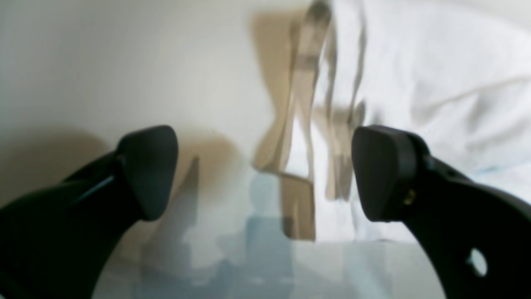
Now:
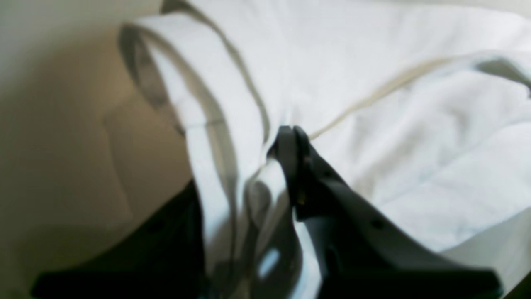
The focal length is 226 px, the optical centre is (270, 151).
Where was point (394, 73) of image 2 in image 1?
[505, 81]
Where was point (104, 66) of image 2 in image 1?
[274, 42]
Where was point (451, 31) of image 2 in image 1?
out of view
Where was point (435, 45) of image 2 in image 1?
out of view
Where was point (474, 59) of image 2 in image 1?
out of view
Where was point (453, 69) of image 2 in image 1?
out of view
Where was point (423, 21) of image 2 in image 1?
out of view
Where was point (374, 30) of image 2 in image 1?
[490, 41]
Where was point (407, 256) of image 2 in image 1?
on the gripper
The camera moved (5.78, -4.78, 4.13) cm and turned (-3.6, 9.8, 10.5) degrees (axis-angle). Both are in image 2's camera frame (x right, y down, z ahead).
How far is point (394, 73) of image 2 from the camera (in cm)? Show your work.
Match in image 1: (505, 81)
Lens distortion: too large to triangulate
Estimated depth ≈ 18.5 cm
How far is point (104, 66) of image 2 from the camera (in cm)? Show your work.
Match in image 1: (274, 42)
Lens distortion: small
Corrected for the turn = (274, 42) rotated by (3.6, -9.8, -10.5) degrees = (212, 26)
Parallax in x = 212 - 104 = 108 px
Pixels from centre = 212 - 270 = -58 px
Depth = (focal length * move right - pixels from centre * move ahead) / parallax = (226 * 5.78 - (-58) * 4.13) / 108 = (1306.28 - (-239.54)) / 108 = 1545.82 / 108 = 14.3 cm
